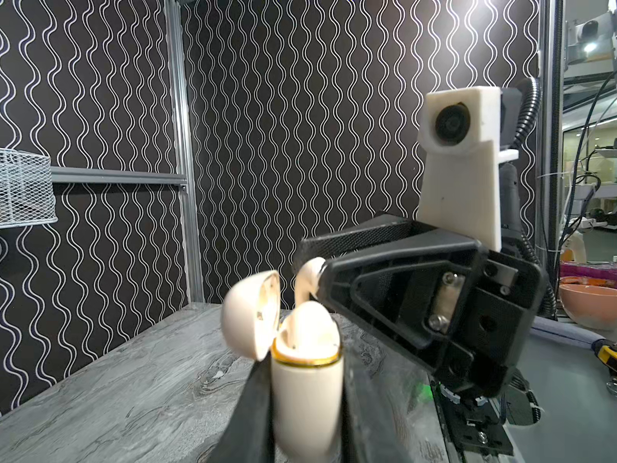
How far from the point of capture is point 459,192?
0.482 ft

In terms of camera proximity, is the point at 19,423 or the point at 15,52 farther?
the point at 15,52

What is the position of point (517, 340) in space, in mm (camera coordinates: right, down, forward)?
(97, 47, 122)

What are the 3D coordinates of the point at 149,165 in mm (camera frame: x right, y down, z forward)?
(-482, -188, 781)

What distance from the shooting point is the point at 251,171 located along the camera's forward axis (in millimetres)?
828

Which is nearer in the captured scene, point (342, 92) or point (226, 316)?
point (226, 316)

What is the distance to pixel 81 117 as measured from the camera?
60.7cm

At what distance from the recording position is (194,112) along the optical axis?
866 mm

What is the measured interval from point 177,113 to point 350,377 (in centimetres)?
99.2

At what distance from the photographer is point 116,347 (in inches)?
25.55

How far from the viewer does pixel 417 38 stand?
2.039 ft

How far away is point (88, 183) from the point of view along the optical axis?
62.4 centimetres

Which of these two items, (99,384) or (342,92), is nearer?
(99,384)

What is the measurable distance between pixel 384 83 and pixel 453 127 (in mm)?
627

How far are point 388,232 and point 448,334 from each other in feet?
0.184

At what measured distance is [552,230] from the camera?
1.931 feet

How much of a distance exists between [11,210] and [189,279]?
1.872ft

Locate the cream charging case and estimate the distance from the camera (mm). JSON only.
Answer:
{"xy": [306, 385], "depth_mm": 70}
